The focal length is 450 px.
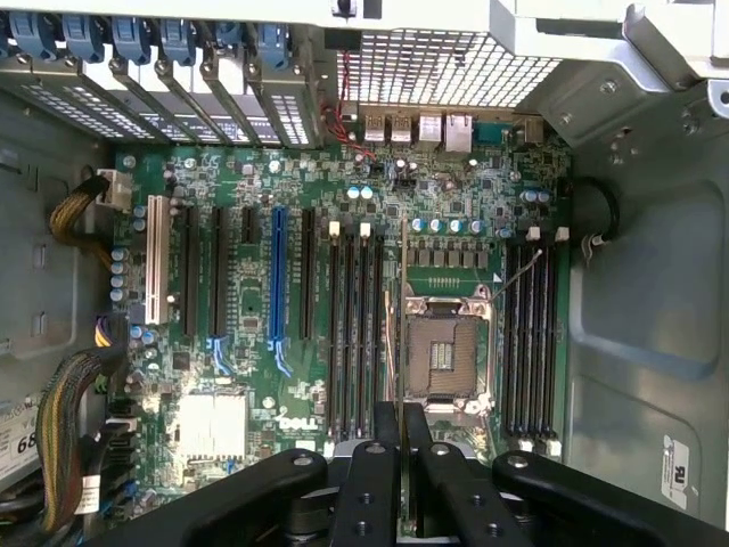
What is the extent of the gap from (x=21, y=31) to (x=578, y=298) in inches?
13.40

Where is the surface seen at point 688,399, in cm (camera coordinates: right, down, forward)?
(15.0, 5.6, 20.4)

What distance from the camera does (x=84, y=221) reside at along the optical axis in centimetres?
29.2

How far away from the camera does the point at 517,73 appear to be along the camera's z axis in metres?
0.231

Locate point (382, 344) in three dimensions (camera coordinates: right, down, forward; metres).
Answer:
(0.013, 0.046, 0.316)

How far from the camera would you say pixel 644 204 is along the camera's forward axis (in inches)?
9.54

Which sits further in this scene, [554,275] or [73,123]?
[554,275]

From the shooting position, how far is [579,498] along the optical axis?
0.283ft

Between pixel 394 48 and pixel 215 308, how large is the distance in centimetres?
19.9

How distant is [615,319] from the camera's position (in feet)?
0.883

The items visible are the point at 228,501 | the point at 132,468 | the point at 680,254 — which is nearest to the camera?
the point at 228,501

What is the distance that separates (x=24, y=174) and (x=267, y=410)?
0.202 m

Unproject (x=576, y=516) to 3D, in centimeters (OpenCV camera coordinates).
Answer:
(4.2, 4.7, 8.7)

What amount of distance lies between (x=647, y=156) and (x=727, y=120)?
6.0cm

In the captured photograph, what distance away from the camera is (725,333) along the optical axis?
18.3 centimetres

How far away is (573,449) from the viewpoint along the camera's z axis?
30.9cm

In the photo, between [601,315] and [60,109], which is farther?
[601,315]

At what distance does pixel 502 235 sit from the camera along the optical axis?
12.25 inches

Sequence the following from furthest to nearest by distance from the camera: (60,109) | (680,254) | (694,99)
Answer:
(60,109) > (680,254) > (694,99)

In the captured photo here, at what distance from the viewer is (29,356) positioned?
241 mm

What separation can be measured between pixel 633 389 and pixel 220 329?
25.7 cm

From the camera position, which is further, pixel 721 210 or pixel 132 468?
pixel 132 468

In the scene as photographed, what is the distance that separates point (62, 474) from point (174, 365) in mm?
93
